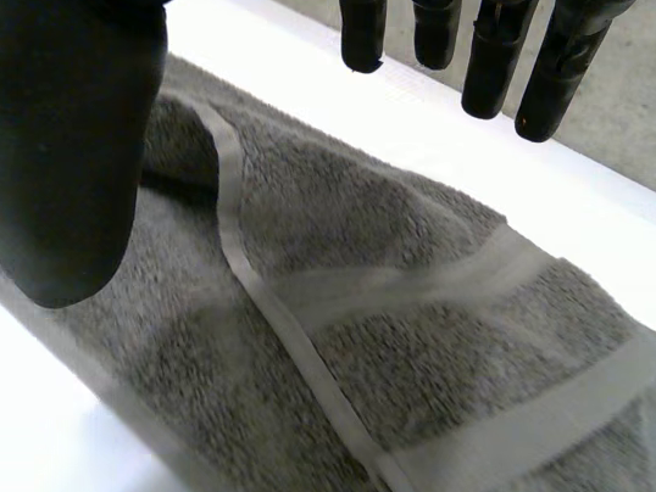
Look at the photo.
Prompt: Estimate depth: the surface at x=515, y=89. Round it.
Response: 0.65 meters

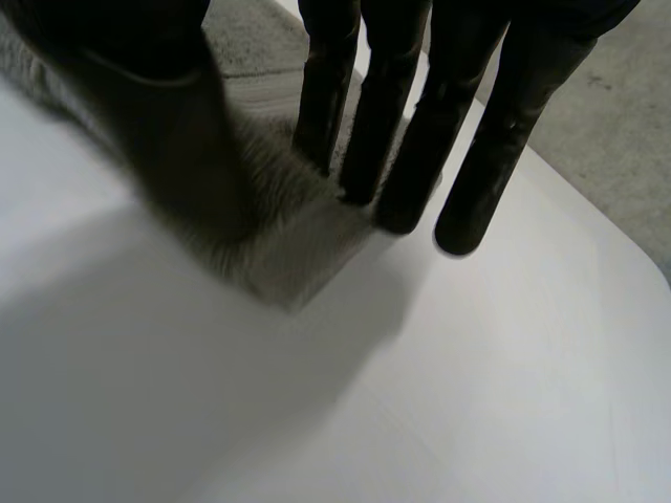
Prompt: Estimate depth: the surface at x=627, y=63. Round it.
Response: 0.49 meters

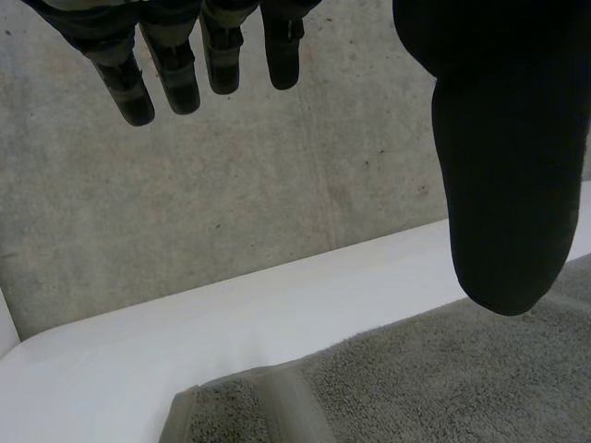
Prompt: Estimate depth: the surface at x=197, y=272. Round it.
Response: 0.66 meters

